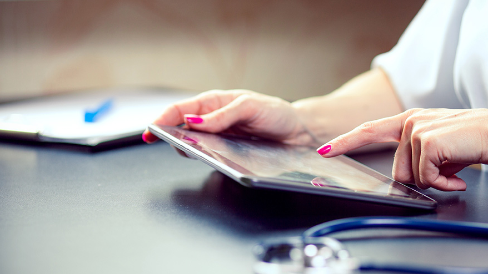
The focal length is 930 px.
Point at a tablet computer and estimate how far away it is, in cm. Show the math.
Location: (290, 168)
Edges: (150, 131), (436, 202)
Size in the image = √((436 − 150)² + (202 − 131)²) = 295 px
True size ≈ 26.7 cm
Depth = focal length × true size / size in the image = 930 × 26.7 / 295 = 84.2 cm
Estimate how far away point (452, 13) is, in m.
1.182
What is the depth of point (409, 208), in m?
0.813
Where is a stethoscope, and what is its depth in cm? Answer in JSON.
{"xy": [339, 267], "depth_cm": 66.6}
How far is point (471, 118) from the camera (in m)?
0.864
